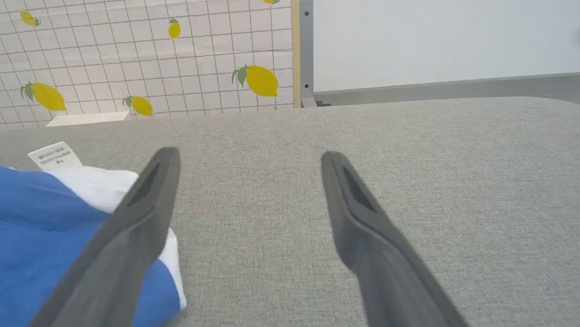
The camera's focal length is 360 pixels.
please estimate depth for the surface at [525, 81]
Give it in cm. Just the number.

118.9

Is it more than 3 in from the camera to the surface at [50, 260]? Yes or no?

Yes

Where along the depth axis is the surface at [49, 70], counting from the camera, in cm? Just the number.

84.3

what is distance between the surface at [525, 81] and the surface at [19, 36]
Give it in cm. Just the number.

145.9

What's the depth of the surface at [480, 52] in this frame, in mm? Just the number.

1103

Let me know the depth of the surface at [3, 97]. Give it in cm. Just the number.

87.5

